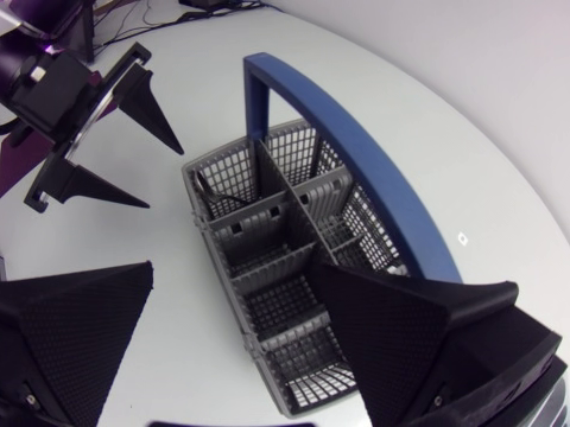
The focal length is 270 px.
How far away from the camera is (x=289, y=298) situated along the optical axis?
282 millimetres

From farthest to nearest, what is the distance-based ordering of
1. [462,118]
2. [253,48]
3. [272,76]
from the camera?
[253,48] → [462,118] → [272,76]

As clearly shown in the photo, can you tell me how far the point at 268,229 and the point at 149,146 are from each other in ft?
0.876

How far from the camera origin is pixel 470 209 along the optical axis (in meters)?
0.347

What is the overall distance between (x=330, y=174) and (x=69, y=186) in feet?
0.708

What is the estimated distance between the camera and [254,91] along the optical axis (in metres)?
0.176

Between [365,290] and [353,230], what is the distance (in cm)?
22.9

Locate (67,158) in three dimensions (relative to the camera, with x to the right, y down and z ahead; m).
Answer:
(-0.163, -0.041, 0.153)

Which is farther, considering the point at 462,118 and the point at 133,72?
the point at 462,118

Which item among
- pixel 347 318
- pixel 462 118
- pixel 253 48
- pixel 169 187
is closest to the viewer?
pixel 347 318

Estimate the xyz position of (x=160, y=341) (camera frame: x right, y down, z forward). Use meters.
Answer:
(-0.132, 0.145, 0.254)

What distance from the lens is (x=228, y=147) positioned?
23.0cm

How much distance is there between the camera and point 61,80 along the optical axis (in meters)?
0.095

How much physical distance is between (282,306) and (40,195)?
253 mm

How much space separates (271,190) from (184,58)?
1.502 feet

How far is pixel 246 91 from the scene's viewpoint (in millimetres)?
180

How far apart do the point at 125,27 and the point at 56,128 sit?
86.6 cm

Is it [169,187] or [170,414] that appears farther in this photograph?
[169,187]

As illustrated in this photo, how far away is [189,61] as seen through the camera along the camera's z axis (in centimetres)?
50.0

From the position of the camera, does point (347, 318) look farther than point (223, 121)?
No

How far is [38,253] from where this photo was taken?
0.283 meters

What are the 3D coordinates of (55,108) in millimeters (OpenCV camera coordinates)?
(-121, -57, 98)

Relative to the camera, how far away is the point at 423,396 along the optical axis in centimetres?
4.5
